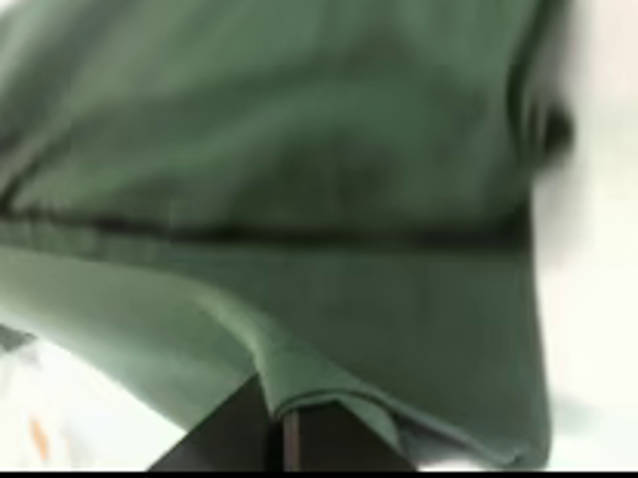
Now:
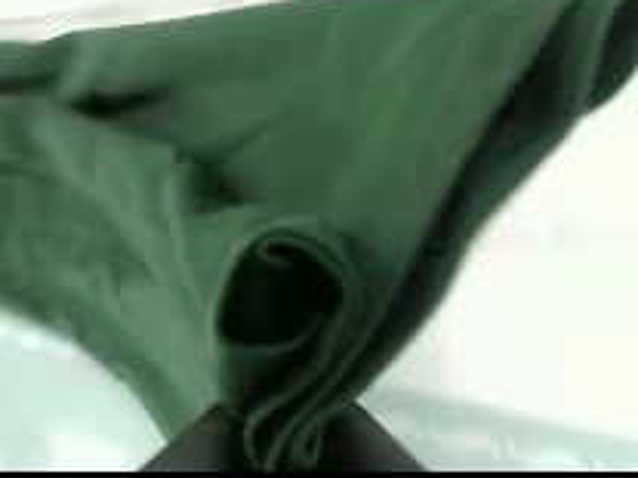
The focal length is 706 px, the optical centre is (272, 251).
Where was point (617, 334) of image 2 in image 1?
out of view
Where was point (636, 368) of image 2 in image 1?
out of view
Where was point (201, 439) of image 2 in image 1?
on the gripper
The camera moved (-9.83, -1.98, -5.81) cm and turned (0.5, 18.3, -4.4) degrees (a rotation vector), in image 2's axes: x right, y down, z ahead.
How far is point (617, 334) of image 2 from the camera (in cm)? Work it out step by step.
Same point in image 1: out of view, so can't triangulate
Depth by eye ≈ 27.7 cm
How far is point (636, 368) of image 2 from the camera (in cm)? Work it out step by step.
Same point in image 1: out of view, so can't triangulate
Depth by eye ≈ 27.7 cm
